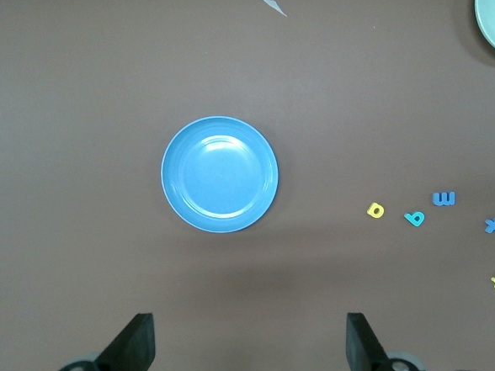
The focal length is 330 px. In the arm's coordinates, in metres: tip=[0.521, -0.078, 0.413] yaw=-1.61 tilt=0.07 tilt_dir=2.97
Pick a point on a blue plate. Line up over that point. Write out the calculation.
Blue plate: at (220, 172)
Where the gripper would land: (268, 196)
Offset right in the image ≈ -0.084 m
Offset up in the image ≈ 0.041 m
Image right, in the arm's axes = (cos(yaw), sin(yaw)) = (cos(-1.61), sin(-1.61)) = (-0.039, -0.999)
Image up, in the arm's axes = (-sin(yaw), cos(yaw)) = (0.999, -0.039)
Move = offset right × image right + offset up × image up = -0.084 × (-0.039, -0.999) + 0.041 × (0.999, -0.039) = (0.044, 0.082) m
Goal = tip + move = (0.521, -0.078) + (0.044, 0.082) = (0.565, 0.004) m
Length of the move = √(0.044² + 0.082²) = 0.093 m
Lined up already (within 0.02 m)? 0.093 ≥ 0.02, so no
